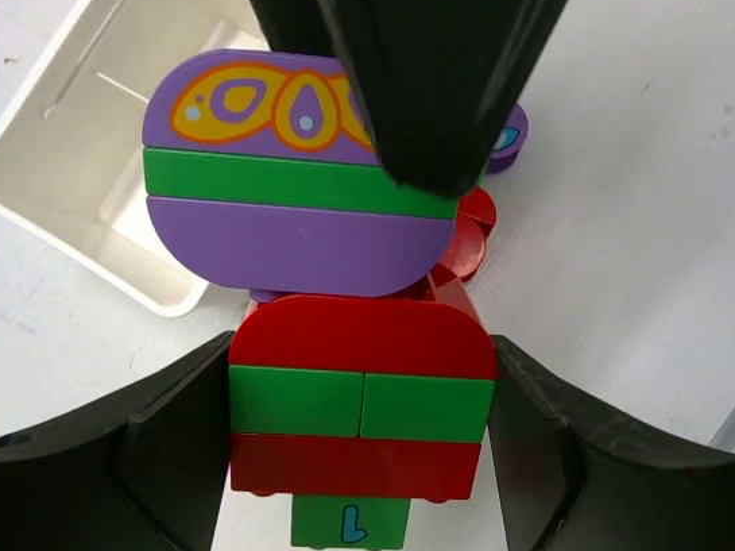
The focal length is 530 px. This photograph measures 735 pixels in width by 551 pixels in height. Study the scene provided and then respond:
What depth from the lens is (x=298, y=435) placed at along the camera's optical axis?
129 mm

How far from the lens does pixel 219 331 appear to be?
34.2cm

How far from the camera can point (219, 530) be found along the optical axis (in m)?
0.32

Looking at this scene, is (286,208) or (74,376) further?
(74,376)

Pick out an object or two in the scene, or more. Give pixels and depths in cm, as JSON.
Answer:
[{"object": "white tray", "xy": [84, 147], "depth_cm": 32.1}]

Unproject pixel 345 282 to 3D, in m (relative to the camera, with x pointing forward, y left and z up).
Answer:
(0.115, 0.005, -0.002)

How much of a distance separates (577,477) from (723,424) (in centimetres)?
29.3

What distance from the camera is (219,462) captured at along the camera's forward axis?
0.424 ft

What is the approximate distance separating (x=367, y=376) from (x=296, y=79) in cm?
6.6

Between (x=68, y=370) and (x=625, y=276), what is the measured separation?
0.36m

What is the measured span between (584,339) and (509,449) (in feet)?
0.73

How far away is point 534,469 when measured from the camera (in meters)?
0.10

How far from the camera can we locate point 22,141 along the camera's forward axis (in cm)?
28.4

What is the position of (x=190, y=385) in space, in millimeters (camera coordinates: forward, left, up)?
(110, 37, -23)

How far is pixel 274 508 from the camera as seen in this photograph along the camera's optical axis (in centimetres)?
32.1

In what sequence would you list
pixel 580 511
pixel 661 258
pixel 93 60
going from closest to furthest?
pixel 580 511 < pixel 93 60 < pixel 661 258

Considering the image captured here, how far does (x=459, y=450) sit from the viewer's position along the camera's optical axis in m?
0.13

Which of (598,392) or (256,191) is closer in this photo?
(256,191)
